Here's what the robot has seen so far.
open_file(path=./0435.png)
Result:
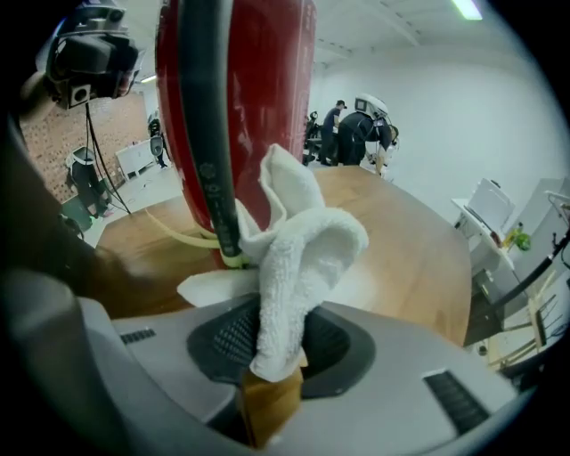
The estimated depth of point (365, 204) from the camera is 0.326 m.
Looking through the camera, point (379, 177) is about 0.525 m away.
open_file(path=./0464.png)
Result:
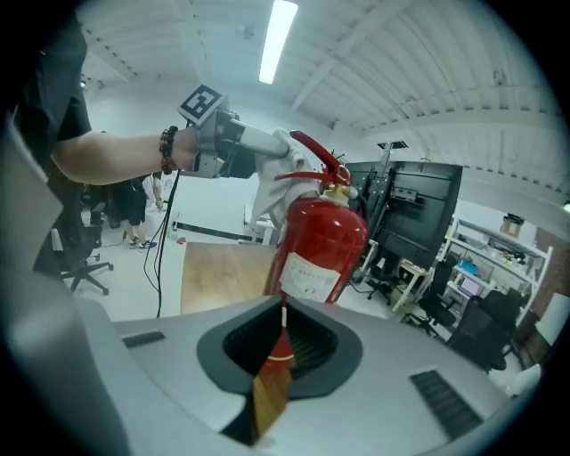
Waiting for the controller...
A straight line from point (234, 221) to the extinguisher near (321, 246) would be 2.496 m long.
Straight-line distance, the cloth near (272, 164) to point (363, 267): 2.782 m.
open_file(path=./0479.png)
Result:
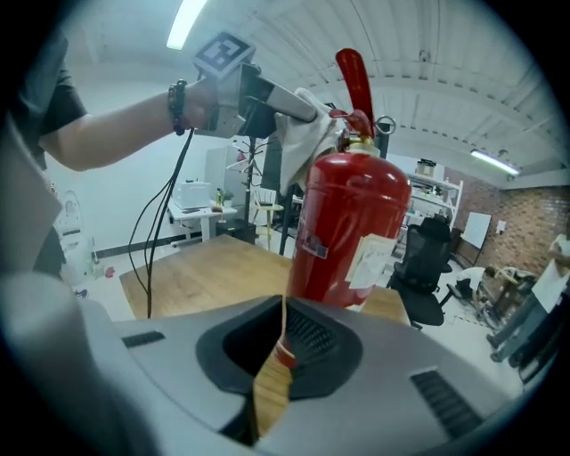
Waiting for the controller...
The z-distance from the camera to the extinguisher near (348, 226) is 0.113 m.
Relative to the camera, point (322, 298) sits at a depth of 0.138 m.
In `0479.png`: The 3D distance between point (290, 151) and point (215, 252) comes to 0.592 m.
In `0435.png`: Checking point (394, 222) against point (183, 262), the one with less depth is point (183, 262).
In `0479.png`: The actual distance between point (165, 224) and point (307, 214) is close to 2.419 m.
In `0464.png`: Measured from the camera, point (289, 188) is 0.199 m away.
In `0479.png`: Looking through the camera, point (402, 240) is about 3.035 m away.
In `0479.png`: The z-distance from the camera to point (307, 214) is 0.145 m.
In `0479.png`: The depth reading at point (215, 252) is 0.608 m.
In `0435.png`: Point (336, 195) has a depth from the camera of 0.342 m.
